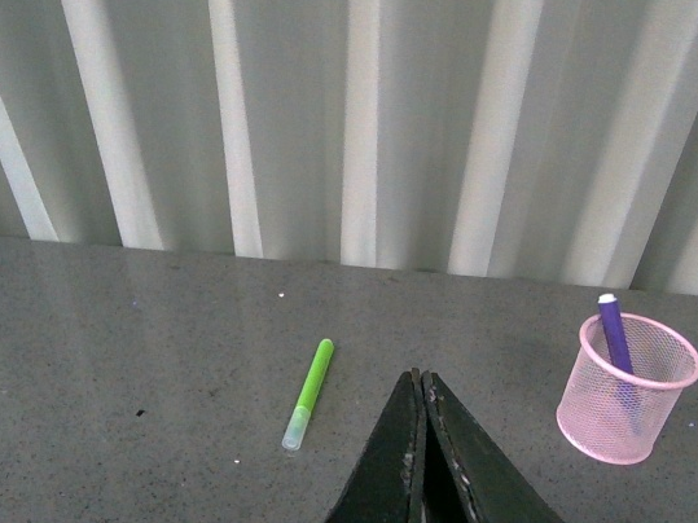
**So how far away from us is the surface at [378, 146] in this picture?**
58.8 cm

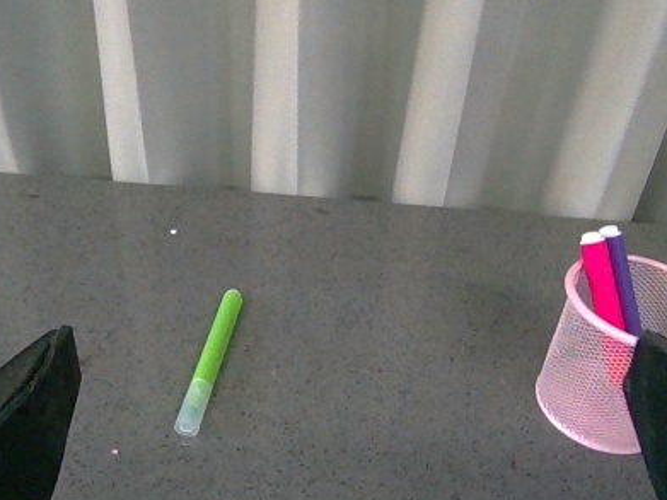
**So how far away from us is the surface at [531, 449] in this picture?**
44.5 cm

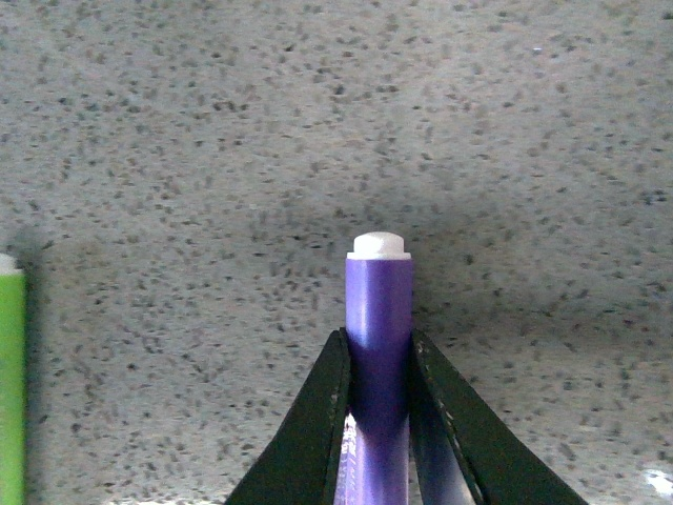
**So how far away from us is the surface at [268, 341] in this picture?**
11.1 cm

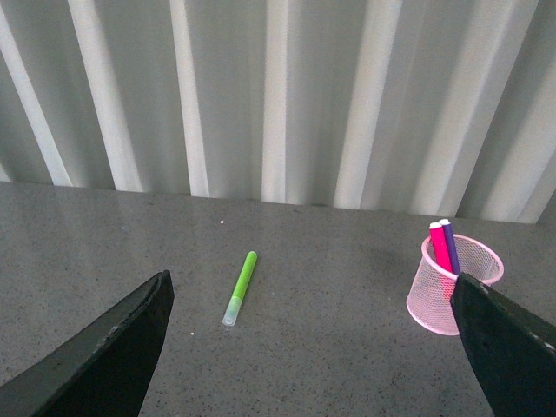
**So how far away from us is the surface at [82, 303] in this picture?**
44.8 cm

